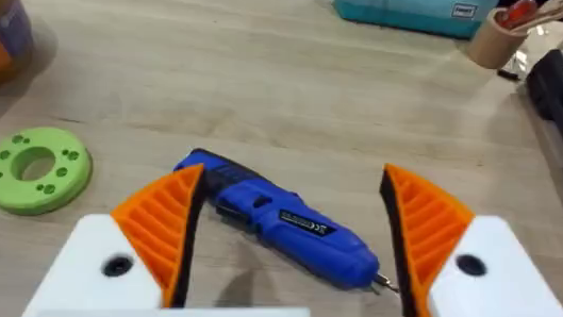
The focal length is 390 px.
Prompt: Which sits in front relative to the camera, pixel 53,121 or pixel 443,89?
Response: Looking at pixel 53,121 and pixel 443,89, what sits nearer the lens is pixel 53,121.

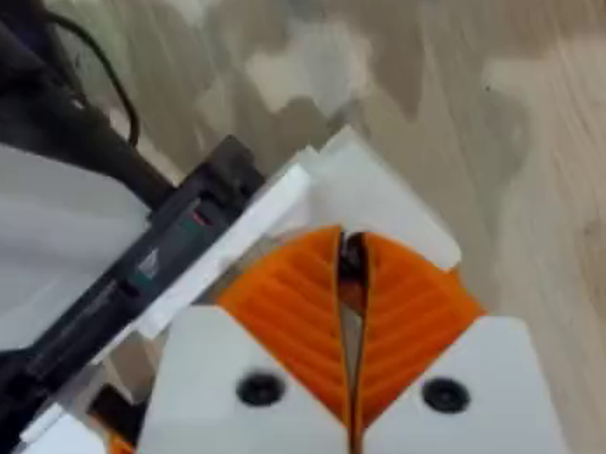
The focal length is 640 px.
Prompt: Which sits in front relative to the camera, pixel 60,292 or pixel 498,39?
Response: Looking at pixel 60,292 and pixel 498,39, what sits nearer the lens is pixel 60,292.

